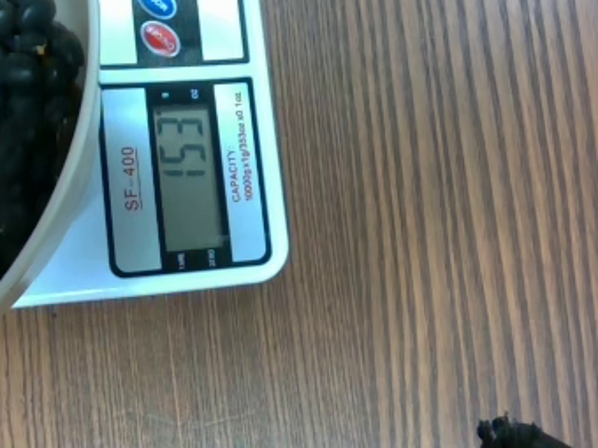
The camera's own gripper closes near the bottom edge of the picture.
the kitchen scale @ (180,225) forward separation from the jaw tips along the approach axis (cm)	11
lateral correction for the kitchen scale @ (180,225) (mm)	18 left
